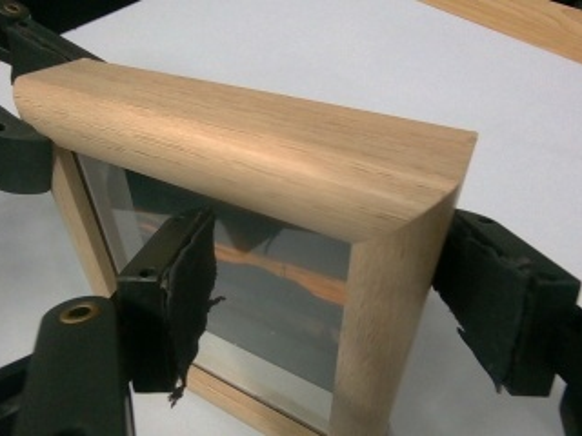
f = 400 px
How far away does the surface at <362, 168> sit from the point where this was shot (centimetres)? Close to 6 cm.
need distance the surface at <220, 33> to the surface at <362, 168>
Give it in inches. Straight line: 13 in.
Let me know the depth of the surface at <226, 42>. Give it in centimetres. Roughly 34 cm from the viewpoint.
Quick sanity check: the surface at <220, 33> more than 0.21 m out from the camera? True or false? True.
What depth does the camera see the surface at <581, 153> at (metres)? Roughly 0.21 m.
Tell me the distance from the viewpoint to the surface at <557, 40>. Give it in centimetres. I'd say 31 cm.
